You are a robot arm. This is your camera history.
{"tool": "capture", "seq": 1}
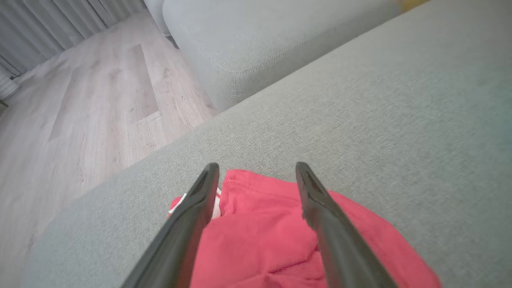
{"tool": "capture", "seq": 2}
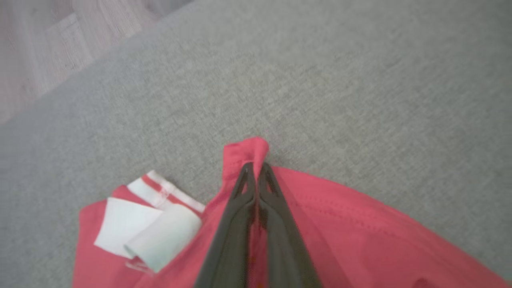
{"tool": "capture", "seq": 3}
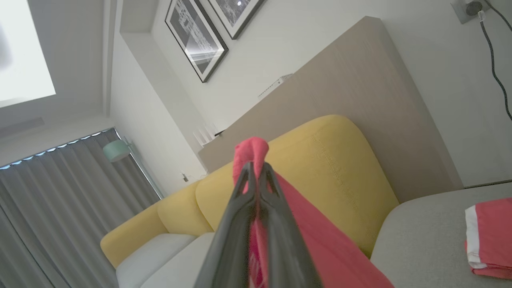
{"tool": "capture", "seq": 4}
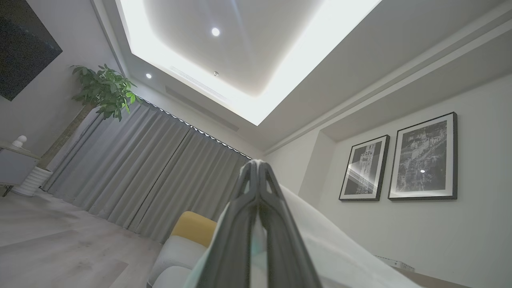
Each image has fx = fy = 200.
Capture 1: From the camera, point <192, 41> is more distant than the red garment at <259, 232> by 0.47m.
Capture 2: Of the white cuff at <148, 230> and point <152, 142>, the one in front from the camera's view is the white cuff at <148, 230>.
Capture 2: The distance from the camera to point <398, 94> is 0.11m.
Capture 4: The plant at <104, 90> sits 2.57m from the camera.
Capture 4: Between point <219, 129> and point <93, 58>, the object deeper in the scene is point <219, 129>.
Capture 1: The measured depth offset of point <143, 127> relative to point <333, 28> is 0.51m.
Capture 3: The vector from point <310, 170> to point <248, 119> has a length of 0.63m.
